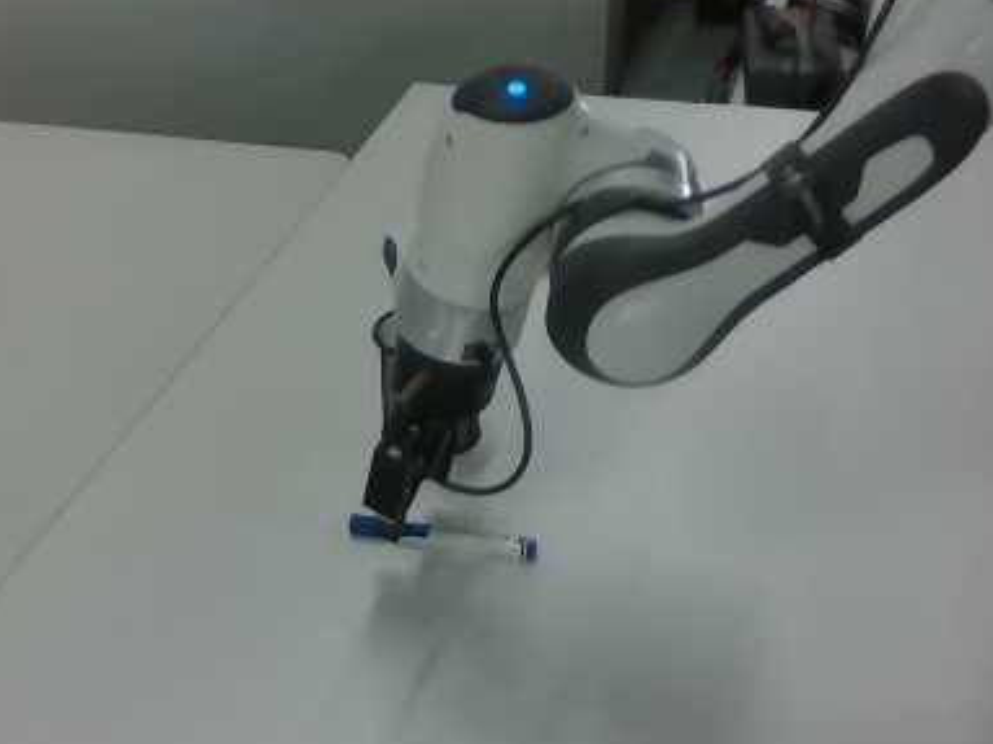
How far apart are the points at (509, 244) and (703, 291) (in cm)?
13.2
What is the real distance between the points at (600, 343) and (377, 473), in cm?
22.5
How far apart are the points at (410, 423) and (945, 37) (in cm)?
41.0
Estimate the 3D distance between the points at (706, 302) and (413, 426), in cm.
25.3
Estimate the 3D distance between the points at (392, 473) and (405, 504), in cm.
4.6
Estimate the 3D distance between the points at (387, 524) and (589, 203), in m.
0.294
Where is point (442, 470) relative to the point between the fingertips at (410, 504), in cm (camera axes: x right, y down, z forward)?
2.4, -2.6, 1.7
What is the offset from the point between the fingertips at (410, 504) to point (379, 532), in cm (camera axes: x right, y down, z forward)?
-2.5, 2.1, -4.0
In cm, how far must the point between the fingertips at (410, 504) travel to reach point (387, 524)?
5.5
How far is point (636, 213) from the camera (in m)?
0.909
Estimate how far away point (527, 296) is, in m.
1.006
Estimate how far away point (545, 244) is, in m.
0.987
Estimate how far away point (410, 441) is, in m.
1.074
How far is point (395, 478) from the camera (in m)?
1.071
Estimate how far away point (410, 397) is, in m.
1.065
